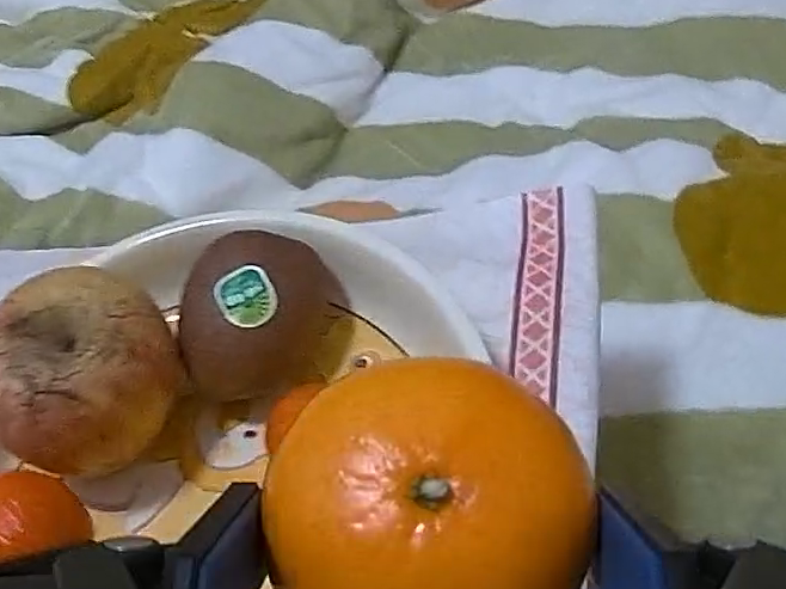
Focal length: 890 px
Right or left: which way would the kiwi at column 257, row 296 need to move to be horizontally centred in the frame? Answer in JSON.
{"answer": "right"}
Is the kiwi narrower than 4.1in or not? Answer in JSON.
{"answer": true}
